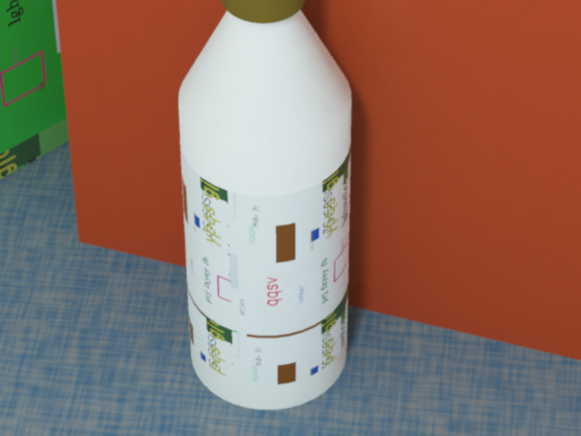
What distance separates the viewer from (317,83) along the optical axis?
83.5 centimetres

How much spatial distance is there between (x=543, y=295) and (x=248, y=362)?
123mm

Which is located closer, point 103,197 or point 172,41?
point 172,41

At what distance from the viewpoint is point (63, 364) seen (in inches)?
37.40

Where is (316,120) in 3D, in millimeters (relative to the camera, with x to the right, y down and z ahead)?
(9, -35, 837)

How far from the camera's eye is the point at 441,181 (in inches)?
35.70

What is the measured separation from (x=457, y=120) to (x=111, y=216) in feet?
0.576

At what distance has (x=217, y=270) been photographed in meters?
0.884

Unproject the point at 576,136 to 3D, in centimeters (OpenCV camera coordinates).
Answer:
(10.7, -3.0, 86.9)

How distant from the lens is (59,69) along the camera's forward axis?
3.329 feet

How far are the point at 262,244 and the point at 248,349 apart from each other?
5.9 centimetres

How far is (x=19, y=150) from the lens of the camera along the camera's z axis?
1026mm

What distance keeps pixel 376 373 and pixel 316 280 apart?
74 mm

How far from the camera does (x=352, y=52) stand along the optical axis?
876 mm

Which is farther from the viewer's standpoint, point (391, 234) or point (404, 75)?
point (391, 234)

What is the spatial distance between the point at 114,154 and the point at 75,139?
0.058 ft

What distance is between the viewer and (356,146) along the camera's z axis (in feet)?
2.981

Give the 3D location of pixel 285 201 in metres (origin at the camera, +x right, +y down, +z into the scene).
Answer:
(-0.002, -0.006, 0.852)

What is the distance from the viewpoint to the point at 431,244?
93.3cm

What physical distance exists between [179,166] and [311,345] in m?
0.096

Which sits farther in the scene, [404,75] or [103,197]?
[103,197]
